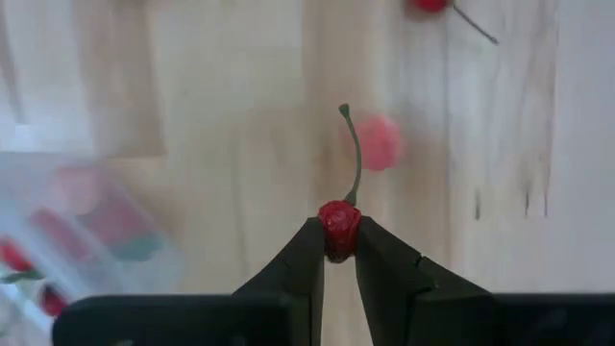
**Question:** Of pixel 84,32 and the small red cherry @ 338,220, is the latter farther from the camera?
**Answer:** no

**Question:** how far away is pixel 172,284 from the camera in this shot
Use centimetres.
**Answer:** 20.3

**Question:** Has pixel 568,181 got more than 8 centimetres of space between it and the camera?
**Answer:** yes

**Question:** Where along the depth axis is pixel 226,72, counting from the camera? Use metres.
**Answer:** 0.178

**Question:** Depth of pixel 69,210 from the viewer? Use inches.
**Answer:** 7.9

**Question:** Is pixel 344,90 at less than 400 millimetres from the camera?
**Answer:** yes

